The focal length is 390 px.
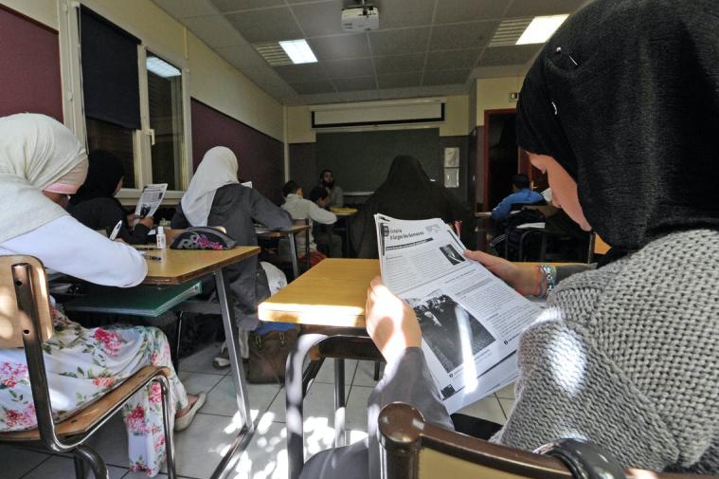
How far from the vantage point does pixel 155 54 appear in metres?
3.35

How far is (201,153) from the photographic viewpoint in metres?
4.20

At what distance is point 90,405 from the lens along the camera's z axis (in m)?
1.00

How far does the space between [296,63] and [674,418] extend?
18.0 feet

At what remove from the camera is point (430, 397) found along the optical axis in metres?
0.43

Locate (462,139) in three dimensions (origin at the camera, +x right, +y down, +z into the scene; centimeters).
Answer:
(181, -179, 701)

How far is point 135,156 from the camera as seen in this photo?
318 cm

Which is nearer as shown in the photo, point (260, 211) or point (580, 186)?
point (580, 186)

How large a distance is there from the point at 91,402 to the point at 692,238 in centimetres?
126

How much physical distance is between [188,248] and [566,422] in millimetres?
1747

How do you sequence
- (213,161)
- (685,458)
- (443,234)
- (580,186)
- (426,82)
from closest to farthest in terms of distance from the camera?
(685,458), (580,186), (443,234), (213,161), (426,82)

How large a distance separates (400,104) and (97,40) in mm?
5148

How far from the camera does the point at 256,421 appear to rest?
65.7 inches

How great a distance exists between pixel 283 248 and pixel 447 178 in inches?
174

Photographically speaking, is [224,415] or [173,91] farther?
[173,91]

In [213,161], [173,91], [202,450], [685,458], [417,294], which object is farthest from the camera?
[173,91]

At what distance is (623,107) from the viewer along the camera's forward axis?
354 mm

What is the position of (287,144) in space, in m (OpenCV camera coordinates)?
(-1.43, -1.86, 7.45)

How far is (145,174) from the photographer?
3276 millimetres

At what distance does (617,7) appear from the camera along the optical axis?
1.25 ft

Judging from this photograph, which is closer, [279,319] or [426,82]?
[279,319]

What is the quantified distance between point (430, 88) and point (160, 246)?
225 inches

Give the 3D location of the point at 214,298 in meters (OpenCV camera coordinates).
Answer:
(-0.78, 0.31, 2.03)
